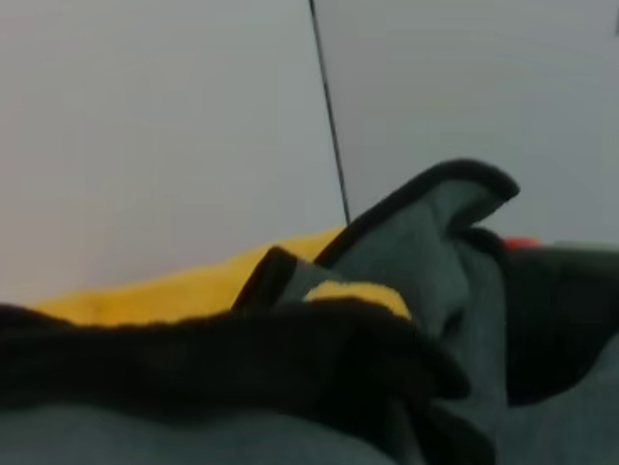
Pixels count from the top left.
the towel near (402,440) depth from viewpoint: 28 centimetres
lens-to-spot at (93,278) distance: 45 centimetres
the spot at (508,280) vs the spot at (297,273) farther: the spot at (508,280)
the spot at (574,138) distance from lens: 62 centimetres
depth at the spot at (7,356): 29 centimetres
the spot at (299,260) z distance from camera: 36 centimetres
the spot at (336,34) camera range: 63 centimetres
